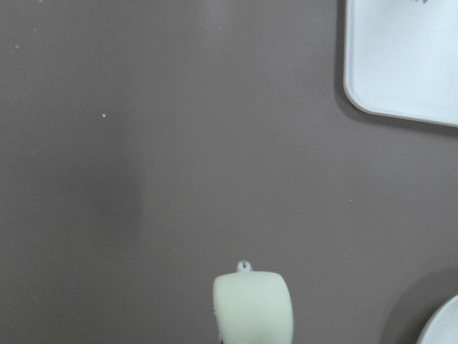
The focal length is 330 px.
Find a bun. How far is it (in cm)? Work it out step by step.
Location: (254, 309)
Endpoints: (213, 302), (290, 302)
Size in pixels = 290 - 213 = 77 px
Real size ~ 3.3 cm
Distance = focal length * real size / size in pixels = 330 * 3.3 / 77 = 14.1 cm
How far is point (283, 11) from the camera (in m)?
0.390
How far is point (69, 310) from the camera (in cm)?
28.8
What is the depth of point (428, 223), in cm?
35.7
